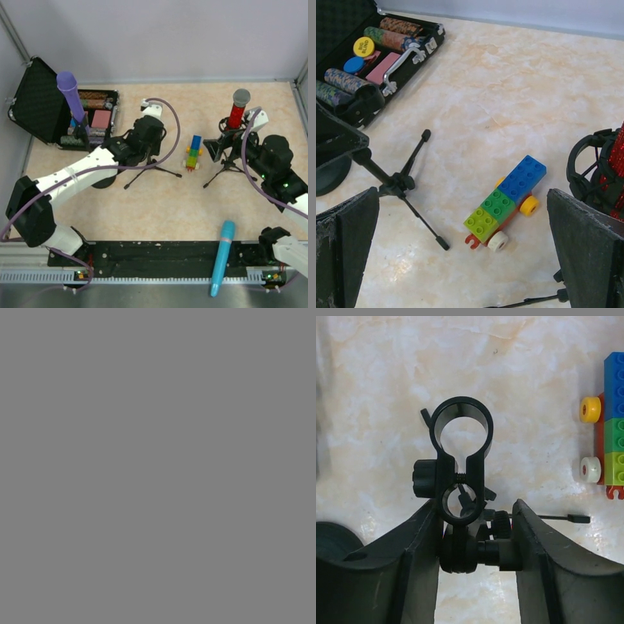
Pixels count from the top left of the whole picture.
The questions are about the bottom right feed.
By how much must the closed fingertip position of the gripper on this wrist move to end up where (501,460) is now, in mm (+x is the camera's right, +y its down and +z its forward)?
(32, -30, 159)

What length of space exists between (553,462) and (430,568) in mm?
231

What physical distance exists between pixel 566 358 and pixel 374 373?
0.220 meters

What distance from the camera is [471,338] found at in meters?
0.316

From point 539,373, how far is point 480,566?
0.739ft

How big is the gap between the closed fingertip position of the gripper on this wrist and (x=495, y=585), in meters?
0.189

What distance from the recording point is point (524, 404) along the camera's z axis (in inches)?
12.19

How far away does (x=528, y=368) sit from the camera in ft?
1.020

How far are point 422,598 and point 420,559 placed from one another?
15mm

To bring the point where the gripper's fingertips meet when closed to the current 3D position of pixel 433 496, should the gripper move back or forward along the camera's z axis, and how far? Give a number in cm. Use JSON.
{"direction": "back", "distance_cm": 2.6}

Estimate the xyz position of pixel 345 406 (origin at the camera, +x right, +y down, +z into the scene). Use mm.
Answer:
(-144, -73, 321)

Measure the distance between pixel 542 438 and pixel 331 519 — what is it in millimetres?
255

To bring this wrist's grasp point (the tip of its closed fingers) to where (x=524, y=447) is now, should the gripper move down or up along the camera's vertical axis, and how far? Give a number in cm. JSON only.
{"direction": "up", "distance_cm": 4.4}

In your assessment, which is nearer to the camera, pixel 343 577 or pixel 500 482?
pixel 343 577

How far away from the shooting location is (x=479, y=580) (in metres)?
0.304

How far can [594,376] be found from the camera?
306 millimetres

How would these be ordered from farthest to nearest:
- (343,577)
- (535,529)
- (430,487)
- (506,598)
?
(506,598)
(430,487)
(535,529)
(343,577)

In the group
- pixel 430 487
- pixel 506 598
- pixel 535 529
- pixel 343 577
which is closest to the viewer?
pixel 343 577

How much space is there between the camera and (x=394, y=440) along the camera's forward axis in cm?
31.6

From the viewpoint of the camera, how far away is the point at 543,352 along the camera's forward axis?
31.1cm

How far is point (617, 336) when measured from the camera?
0.307m

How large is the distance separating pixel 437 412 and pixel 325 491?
25.0cm

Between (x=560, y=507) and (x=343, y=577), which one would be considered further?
(x=560, y=507)

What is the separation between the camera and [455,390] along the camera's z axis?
1.033ft

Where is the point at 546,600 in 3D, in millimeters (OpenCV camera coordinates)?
(19, 33, 69)

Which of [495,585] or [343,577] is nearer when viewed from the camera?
[343,577]

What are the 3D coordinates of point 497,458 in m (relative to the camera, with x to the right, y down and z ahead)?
(0.031, -0.012, 0.309)
